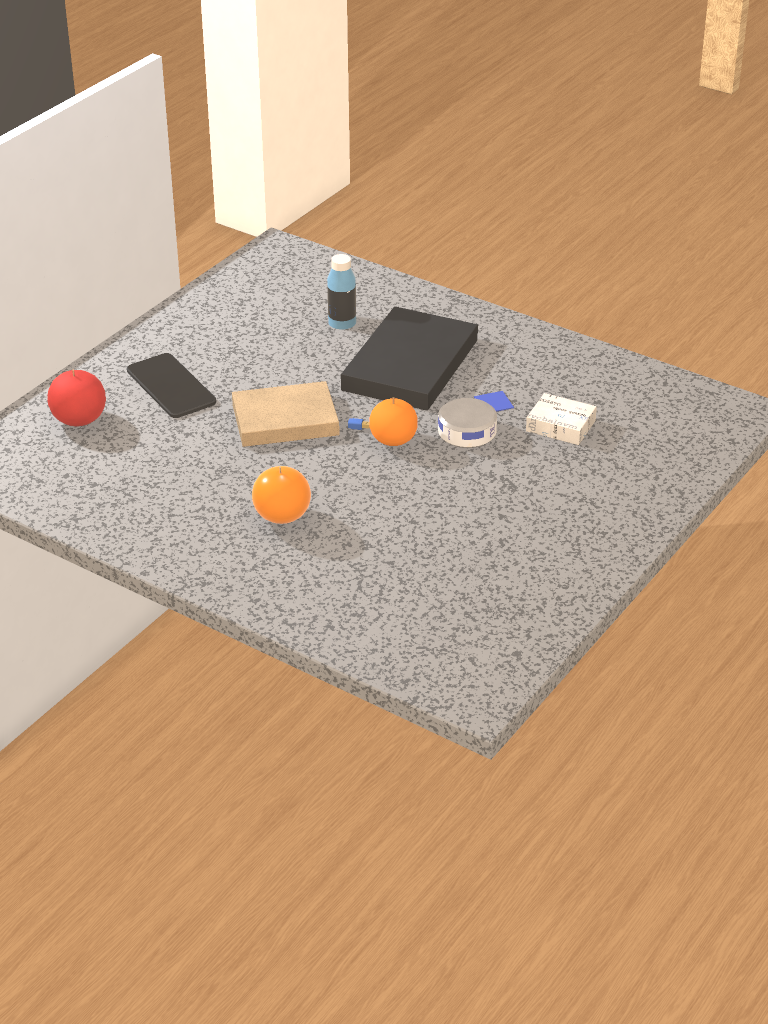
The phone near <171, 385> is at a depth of 2.86 meters.
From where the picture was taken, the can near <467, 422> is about 2.73 meters away.
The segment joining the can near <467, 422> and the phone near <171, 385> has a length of 0.46 meters.
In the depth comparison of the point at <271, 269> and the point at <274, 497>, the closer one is the point at <274, 497>.
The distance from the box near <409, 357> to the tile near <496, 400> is 0.15 meters.
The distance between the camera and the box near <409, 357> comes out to 2.87 meters.
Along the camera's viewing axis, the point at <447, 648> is 2.40 meters out.
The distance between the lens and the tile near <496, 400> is 2.83 meters.
